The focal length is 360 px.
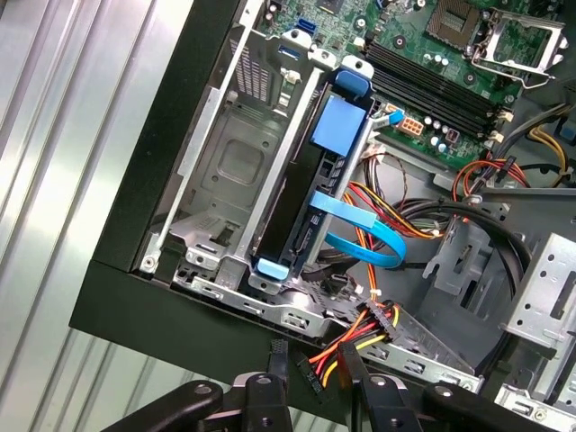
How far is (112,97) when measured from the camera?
32.2 centimetres

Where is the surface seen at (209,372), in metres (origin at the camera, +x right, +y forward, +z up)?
(-0.039, 0.174, -0.074)

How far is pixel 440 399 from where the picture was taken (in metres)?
0.10

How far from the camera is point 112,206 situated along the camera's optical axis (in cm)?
16.2

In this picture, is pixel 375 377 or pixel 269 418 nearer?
pixel 269 418

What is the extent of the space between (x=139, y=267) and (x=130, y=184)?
41 mm

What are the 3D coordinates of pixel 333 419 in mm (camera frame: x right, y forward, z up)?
(23, 181, -102)

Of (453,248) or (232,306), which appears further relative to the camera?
(453,248)

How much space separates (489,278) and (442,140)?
13.9cm

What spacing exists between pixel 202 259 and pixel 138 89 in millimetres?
219

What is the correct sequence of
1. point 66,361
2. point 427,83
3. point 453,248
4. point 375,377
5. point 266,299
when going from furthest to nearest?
point 66,361
point 427,83
point 453,248
point 266,299
point 375,377

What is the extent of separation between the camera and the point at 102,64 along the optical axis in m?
0.32

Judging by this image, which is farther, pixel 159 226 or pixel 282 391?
pixel 159 226

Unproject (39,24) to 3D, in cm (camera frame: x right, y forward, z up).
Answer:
(-21.9, 31.0, 17.2)

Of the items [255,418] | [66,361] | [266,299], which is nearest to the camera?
[255,418]

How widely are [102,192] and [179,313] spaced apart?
212 mm

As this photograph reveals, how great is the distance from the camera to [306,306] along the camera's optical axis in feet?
0.64

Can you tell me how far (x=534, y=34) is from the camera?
326 mm

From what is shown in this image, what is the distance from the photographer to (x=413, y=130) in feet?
1.05

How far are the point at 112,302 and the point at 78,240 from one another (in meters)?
0.20

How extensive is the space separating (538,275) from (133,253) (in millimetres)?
213

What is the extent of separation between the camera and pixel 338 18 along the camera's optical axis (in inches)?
12.27

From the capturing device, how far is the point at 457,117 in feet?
1.06
